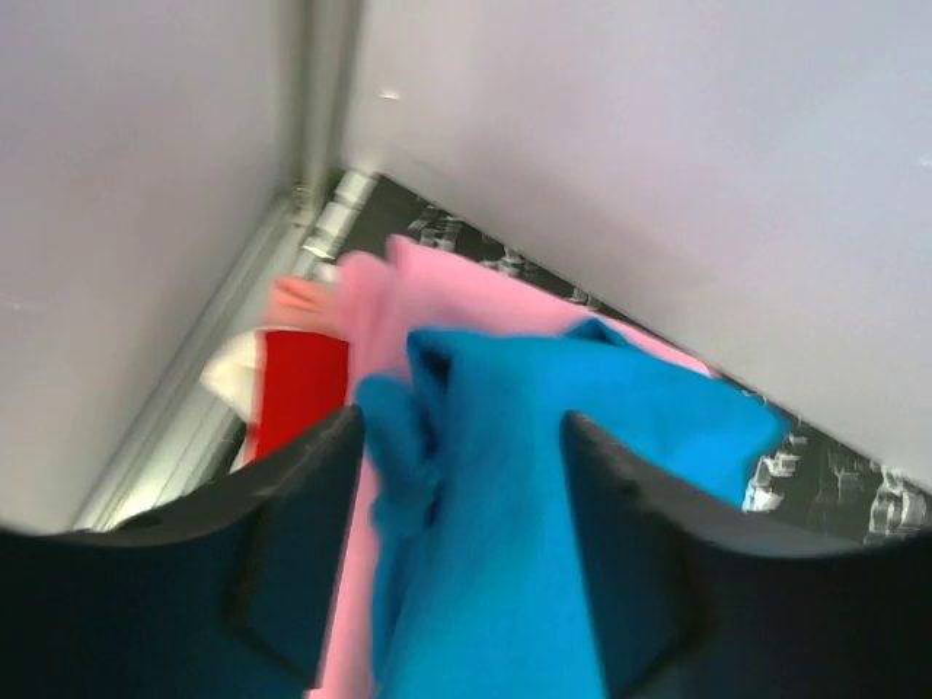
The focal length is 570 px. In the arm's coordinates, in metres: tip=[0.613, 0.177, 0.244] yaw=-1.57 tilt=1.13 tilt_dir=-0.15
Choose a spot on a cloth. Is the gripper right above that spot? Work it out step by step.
Cloth: pixel (418, 287)
Where the gripper would land: (417, 443)
Offset right in the image ~ 0.000 m
Offset up in the image ~ 0.060 m
Image right, in the arm's axes = (cos(yaw), sin(yaw)) = (cos(-1.57), sin(-1.57)) = (0.001, -1.000)
Image up, in the arm's axes = (-sin(yaw), cos(yaw)) = (1.000, 0.001)
Move = offset right * image right + offset up * image up = 0.000 * (0.001, -1.000) + 0.060 * (1.000, 0.001) = (0.060, 0.000) m
Goal = tip + move = (0.613, 0.177) + (0.060, 0.000) = (0.673, 0.177) m
Distance to move = sqrt(0.060**2 + 0.000**2) = 0.060 m
Lined up (within 0.02 m)? 0.060 >= 0.02, so no
